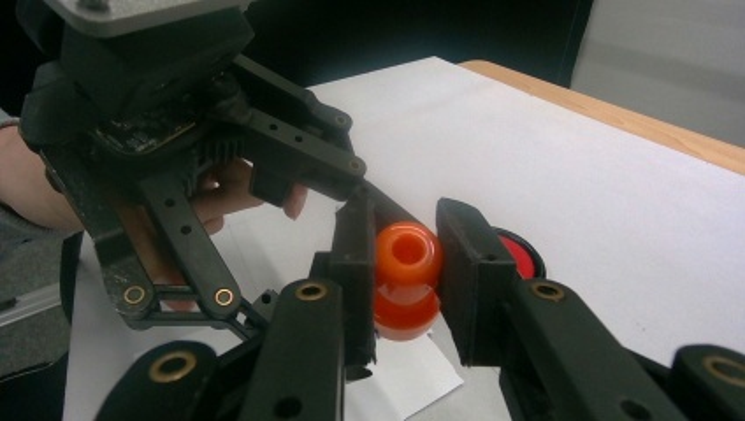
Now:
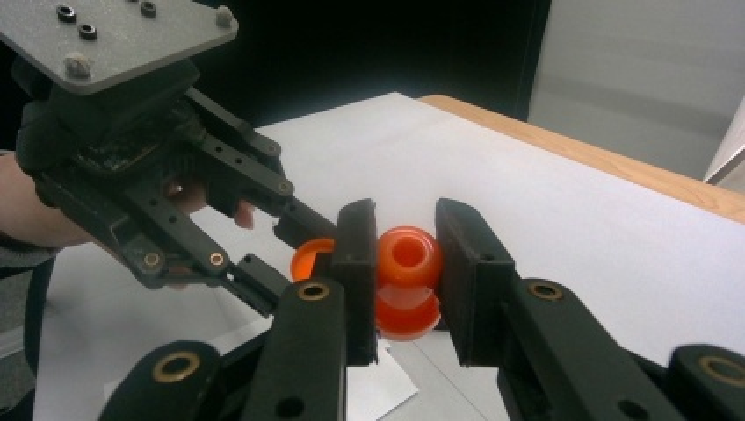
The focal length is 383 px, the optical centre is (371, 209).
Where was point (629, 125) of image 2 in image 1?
[685, 97]
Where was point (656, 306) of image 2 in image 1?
[737, 304]
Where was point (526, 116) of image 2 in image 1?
[569, 85]
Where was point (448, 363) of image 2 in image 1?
hidden
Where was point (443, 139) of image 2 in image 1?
[487, 108]
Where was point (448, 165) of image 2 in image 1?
[493, 137]
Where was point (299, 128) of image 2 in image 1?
[332, 94]
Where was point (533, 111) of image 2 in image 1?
[576, 80]
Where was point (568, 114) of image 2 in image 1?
[615, 85]
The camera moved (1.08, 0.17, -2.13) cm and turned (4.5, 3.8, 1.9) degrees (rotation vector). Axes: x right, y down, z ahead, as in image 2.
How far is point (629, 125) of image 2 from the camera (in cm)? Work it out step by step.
Match in image 1: (685, 97)
Lens distortion: small
Corrected for the turn = (685, 97) rotated by (-4.5, -3.8, -1.9) degrees = (636, 124)
Shift in x = 636 − 629 = 7 px, too small to triangulate
Estimated depth ≈ 147.2 cm
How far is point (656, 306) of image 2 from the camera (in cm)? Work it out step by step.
Match in image 1: (737, 304)
Lens distortion: small
Corrected for the turn = (737, 304) rotated by (-4.5, -3.8, -1.9) degrees = (701, 319)
Shift in x = 701 − 656 = 45 px
Pixels from centre = 701 − 371 = 330 px
Depth = (focal length × move right − pixels from centre × move ahead) ÷ shift = (383 × 1.08 − 330 × (-2.13)) ÷ 45 = (413.64 − (-702.9)) ÷ 45 = 1116.54 ÷ 45 = 24.8 cm
